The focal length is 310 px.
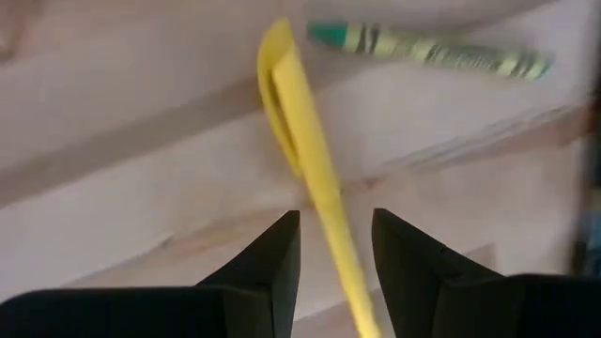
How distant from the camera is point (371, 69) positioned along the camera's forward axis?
115 millimetres

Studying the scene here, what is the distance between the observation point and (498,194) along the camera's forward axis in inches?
5.08

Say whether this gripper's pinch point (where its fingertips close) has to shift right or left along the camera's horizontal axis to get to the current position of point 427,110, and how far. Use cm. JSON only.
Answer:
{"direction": "right", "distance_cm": 3.7}

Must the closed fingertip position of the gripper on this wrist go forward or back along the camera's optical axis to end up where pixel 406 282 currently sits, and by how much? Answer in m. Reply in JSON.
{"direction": "back", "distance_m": 0.035}

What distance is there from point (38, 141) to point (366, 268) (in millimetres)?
133

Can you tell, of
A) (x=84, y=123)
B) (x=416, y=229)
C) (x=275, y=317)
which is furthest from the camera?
(x=84, y=123)

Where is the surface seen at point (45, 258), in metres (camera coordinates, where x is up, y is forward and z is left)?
(-0.034, 0.113, 0.098)

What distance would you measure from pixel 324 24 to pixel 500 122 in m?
0.08

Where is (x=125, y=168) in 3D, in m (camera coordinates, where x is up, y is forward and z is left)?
(0.000, 0.111, 0.066)

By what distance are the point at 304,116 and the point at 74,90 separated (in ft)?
0.27

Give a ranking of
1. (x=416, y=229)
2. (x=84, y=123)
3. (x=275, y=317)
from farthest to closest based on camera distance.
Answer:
(x=84, y=123), (x=416, y=229), (x=275, y=317)

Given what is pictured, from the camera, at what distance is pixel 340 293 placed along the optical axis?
129 mm

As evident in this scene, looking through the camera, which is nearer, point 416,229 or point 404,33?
point 416,229

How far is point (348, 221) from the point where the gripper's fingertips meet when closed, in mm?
16

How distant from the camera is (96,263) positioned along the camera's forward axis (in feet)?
0.38

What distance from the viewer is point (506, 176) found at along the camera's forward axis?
12.8 centimetres

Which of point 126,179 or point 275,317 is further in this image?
point 126,179

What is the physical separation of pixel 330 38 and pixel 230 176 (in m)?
0.06

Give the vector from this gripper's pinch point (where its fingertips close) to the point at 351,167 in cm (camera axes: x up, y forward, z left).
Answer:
(1.9, 1.1, -0.7)

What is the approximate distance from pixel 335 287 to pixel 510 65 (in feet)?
0.37

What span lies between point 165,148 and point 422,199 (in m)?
0.10

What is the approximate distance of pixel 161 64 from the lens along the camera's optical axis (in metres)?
0.11

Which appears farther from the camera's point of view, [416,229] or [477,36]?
[477,36]

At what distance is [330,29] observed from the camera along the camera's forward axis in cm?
10.7

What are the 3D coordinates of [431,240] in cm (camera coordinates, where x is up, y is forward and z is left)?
(-1.8, 7.7, -3.2)

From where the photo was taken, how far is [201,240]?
0.12 meters

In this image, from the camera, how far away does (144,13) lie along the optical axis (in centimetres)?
10.3
